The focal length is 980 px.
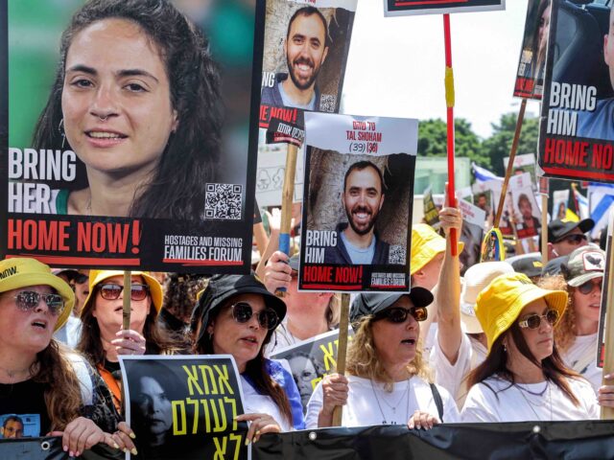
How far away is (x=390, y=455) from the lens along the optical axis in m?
3.93

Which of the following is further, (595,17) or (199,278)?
(199,278)

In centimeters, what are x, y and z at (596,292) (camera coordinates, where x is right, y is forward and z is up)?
(178, 603, -39)

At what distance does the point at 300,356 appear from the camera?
520 centimetres

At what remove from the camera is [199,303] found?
4.44 meters

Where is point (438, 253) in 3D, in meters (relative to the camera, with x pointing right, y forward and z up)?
(0.83, 6.15, -0.15)

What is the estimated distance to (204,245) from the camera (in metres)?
4.04

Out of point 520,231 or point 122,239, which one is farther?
point 520,231

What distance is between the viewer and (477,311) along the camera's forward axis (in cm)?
487

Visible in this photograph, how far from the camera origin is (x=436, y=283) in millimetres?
6254

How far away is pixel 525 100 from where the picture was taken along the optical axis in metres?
7.09

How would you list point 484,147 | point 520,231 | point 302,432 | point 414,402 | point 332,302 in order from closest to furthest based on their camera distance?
point 302,432
point 414,402
point 332,302
point 520,231
point 484,147

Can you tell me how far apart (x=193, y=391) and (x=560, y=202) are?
47.7 ft

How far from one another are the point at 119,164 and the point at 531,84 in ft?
13.2

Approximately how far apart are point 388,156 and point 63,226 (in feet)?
4.70

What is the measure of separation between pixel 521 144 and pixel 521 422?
74.2 m

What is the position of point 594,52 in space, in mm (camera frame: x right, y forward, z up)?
(1403, 4789, 869)

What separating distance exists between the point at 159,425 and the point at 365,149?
1525 mm

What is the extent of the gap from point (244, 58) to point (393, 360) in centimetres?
157

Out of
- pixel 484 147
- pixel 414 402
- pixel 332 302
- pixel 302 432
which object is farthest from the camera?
pixel 484 147

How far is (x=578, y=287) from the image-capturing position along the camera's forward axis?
6062mm

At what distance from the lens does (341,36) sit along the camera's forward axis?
17.5 ft
